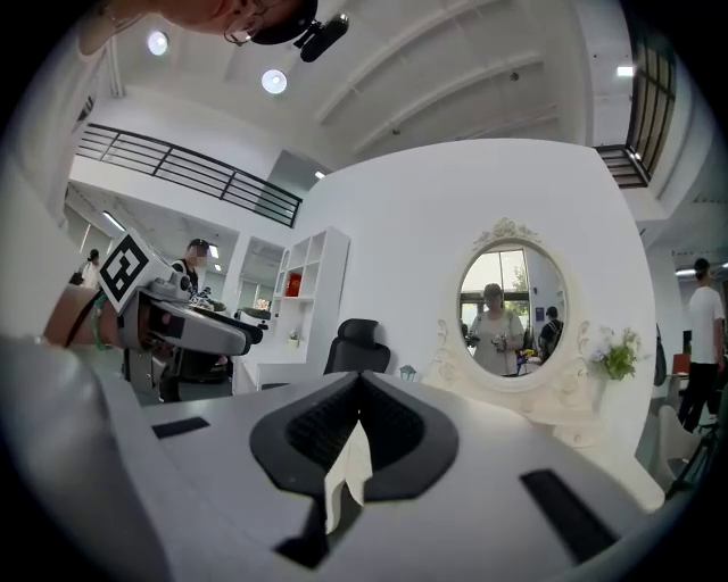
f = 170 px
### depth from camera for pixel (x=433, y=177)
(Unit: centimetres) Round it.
105 cm

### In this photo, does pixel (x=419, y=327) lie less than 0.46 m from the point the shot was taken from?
No

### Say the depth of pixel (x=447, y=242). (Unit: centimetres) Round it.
88 cm

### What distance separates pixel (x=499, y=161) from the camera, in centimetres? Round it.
71 cm

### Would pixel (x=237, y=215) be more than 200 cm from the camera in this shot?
Yes

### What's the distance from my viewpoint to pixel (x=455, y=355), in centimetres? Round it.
67 cm

